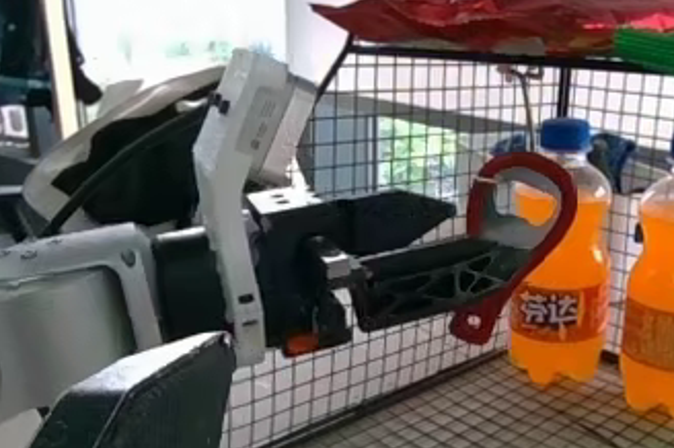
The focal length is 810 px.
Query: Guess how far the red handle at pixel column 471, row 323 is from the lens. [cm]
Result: The depth is 37.6 cm.
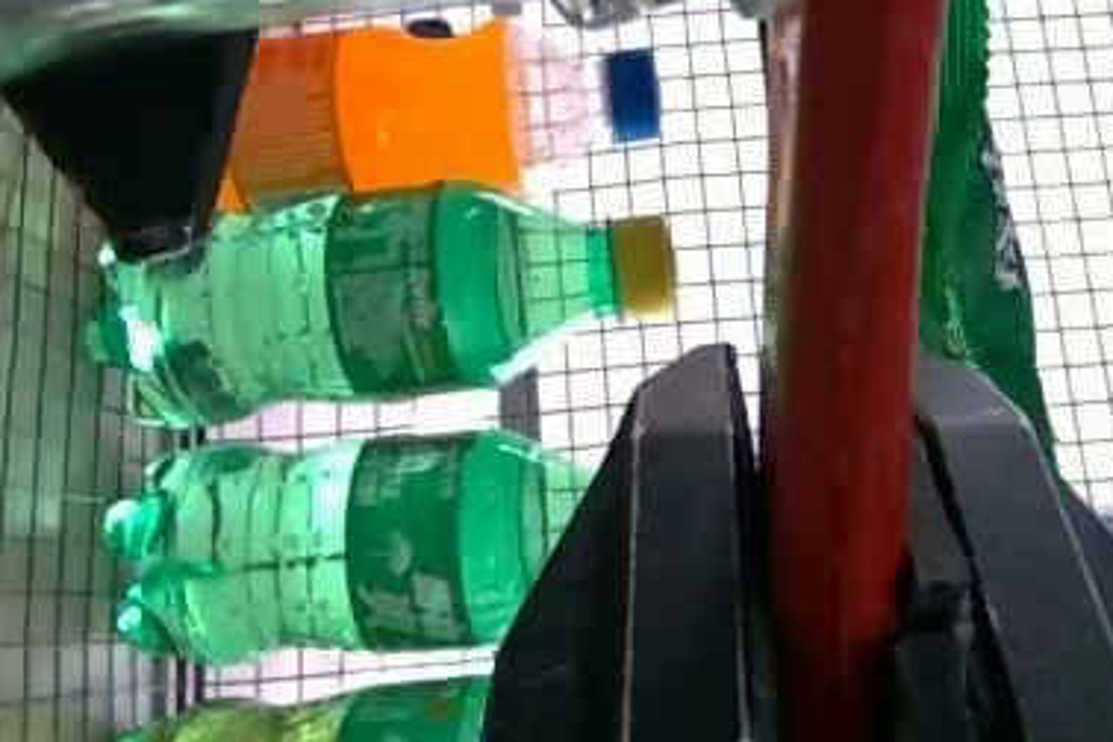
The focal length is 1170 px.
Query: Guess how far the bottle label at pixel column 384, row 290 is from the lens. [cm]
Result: The depth is 30.9 cm.
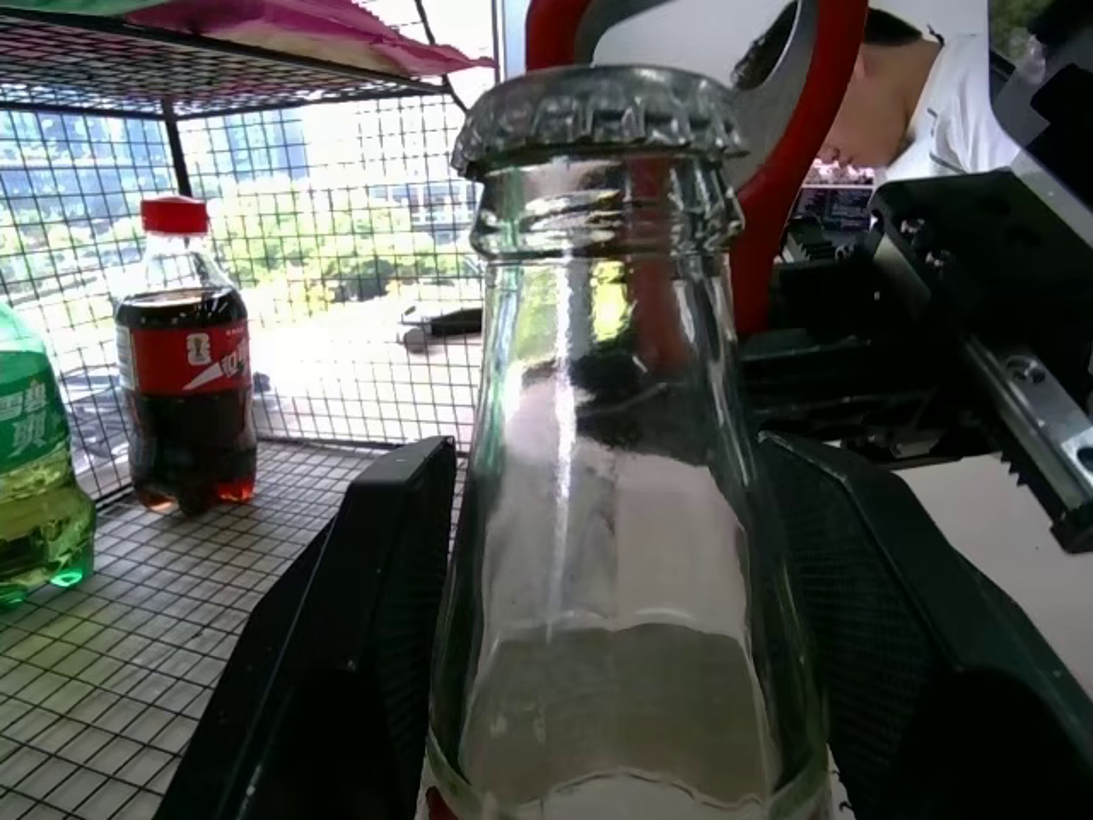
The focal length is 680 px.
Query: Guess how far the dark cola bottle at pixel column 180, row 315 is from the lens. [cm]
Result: The depth is 32.9 cm.
